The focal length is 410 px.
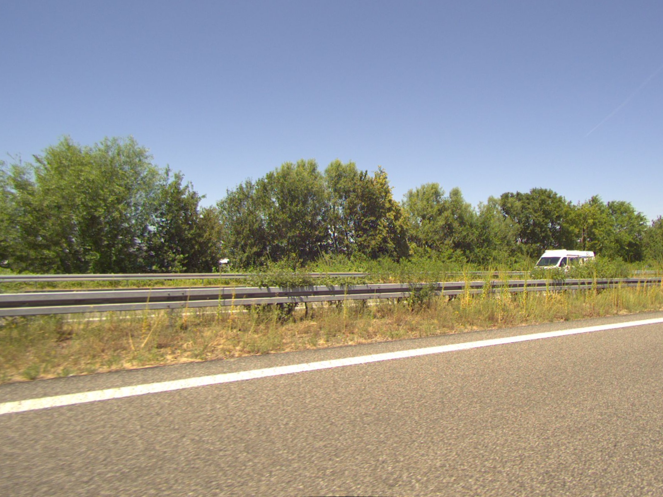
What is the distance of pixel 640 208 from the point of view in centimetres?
5751

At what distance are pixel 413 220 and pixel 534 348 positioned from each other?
117ft

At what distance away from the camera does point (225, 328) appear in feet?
22.9

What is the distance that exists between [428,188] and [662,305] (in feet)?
98.1

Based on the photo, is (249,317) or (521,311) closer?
(249,317)

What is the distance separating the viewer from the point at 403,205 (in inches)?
1622

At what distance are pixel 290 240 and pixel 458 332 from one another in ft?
82.4

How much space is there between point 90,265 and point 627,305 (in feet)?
87.1

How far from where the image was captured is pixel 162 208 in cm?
2667

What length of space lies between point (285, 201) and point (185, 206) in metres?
6.78

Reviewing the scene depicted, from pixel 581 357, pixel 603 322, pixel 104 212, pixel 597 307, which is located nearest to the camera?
pixel 581 357

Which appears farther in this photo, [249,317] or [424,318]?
[424,318]

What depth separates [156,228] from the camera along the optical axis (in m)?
26.8

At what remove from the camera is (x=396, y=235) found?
127ft

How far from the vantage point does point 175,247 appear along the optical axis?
27.7 metres

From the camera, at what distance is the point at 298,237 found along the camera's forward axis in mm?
32053

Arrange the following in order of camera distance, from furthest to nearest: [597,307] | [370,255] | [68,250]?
[370,255]
[68,250]
[597,307]

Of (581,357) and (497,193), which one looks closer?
(581,357)

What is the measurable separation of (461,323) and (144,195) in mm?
24199

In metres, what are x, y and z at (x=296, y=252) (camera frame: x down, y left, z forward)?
(0.32, 2.83, 33.09)

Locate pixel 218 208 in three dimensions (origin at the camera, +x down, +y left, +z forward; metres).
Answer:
(-2.79, 8.07, 29.84)

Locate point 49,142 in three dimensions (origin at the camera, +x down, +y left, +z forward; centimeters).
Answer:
(-578, 1602, 2398)

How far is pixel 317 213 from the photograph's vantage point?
114ft
